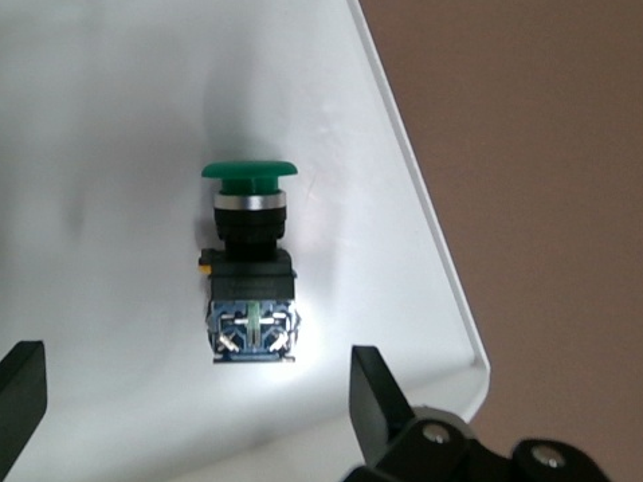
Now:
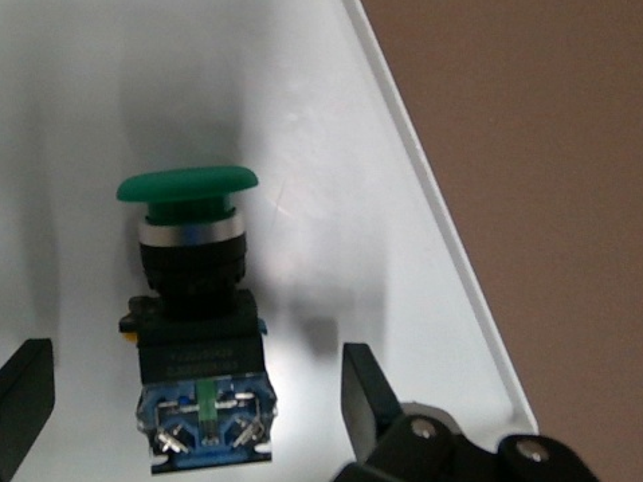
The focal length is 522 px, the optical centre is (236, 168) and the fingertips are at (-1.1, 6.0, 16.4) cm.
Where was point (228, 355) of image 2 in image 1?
[270, 286]
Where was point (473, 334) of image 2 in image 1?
[447, 298]
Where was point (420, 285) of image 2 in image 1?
[408, 258]
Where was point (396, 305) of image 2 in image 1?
[389, 271]
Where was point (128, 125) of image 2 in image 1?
[207, 127]
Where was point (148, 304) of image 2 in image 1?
[215, 253]
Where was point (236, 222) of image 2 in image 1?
[281, 198]
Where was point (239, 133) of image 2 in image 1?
[285, 139]
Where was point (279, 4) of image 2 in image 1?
[319, 50]
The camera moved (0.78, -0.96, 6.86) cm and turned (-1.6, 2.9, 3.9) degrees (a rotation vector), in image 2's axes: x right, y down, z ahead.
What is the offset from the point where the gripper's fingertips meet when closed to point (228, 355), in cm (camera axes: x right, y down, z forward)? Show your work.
In image 1: (270, 286)
Lens distortion: small
Corrected for the turn = (270, 286) rotated by (1.6, -2.9, -3.9) degrees = (251, 269)
Shift in y = 269 - 355 = -86 px
Pixels from centre = 269 - 168 = 101 px
Depth = (focal length * move down - pixels from centre * move ahead) / shift = (522 * (-0.96) - 101 * 6.86) / (-86) = (-501.12 - 692.86) / (-86) = -1193.98 / (-86) = 13.9 cm
Right of the camera = (x - centre x) * depth / focal length = (228 - 236) * 13.9 / 522 = -0.2 cm
Down from the camera = (y - centre y) * depth / focal length = (355 - 168) * 13.9 / 522 = 5.0 cm
From the fingertips = (right, down, depth) - fingertips = (-0.2, 5.0, 13.9) - (-1.1, 6.0, 16.4) = (0.9, -1.0, -2.5) cm
Between the fingers? maybe
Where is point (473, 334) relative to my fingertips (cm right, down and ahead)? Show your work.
In image 1: (447, 298)
Lens distortion: small
Corrected for the turn = (447, 298) rotated by (1.6, -2.9, -3.9) degrees = (423, 267)
Shift in y = 267 - 334 = -67 px
Pixels from centre = 267 - 168 = 99 px
Depth = (focal length * move down - pixels from centre * move ahead) / shift = (522 * (-0.96) - 99 * 6.86) / (-67) = (-501.12 - 679.14) / (-67) = -1180.26 / (-67) = 17.6 cm
Right of the camera ~ 8.1 cm
Down from the camera ~ 5.7 cm
From the fingertips = (right, down, depth) - fingertips = (8.1, 5.7, 17.6) - (-1.1, 6.0, 16.4) = (9.2, -0.3, 1.2) cm
Between the fingers? no
